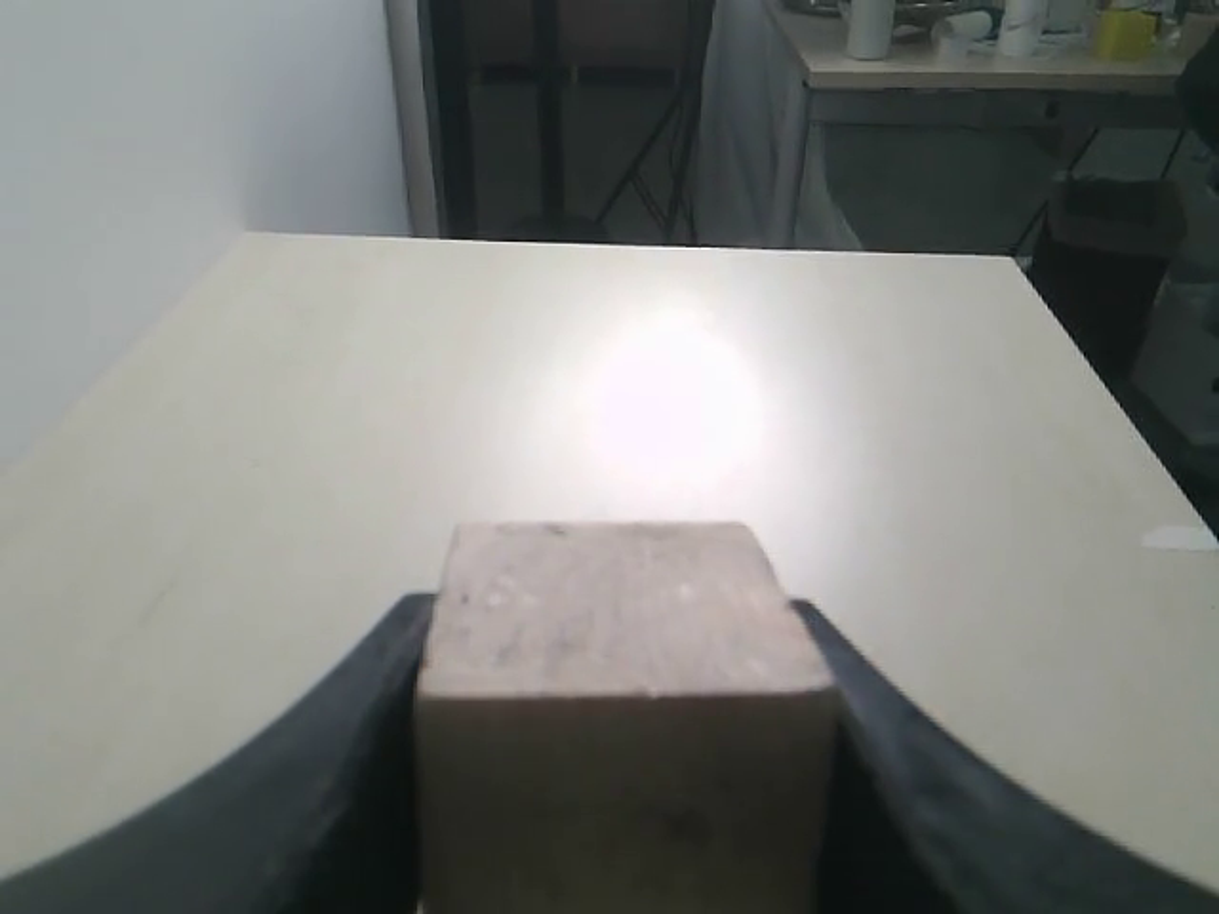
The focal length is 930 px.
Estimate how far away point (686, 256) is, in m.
0.838
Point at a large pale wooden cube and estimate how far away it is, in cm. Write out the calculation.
Location: (629, 703)
Edges: (418, 718), (833, 718)
Size in pixels = 833 − 418 = 415 px
Actual size ≈ 3.8 cm
Depth = focal length × actual size ÷ size in pixels = 930 × 3.8 ÷ 415 = 8.5 cm
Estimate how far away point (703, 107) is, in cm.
230.1
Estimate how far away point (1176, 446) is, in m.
1.919
